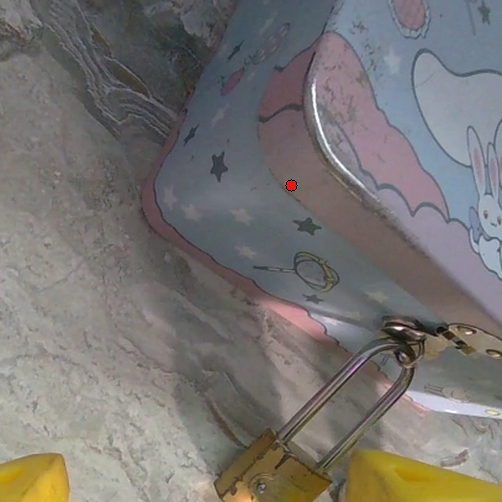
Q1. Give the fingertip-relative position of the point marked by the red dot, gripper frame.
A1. Right by 2 centimeters, up by 5 centimeters and forward by 3 centimeters.

